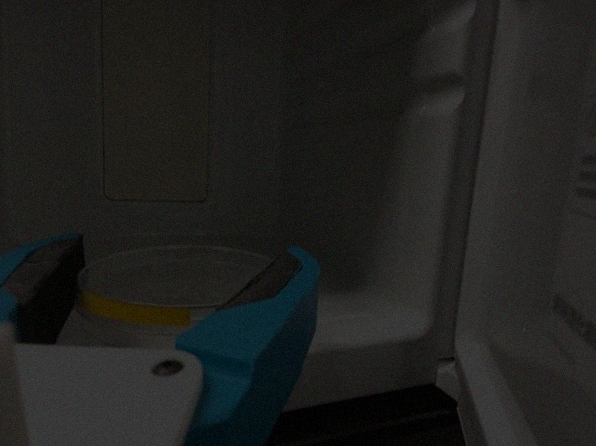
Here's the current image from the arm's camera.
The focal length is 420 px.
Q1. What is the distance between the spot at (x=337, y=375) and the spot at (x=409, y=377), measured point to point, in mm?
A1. 40

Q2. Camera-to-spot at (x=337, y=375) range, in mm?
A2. 194

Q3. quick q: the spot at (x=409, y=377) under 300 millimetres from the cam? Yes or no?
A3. yes

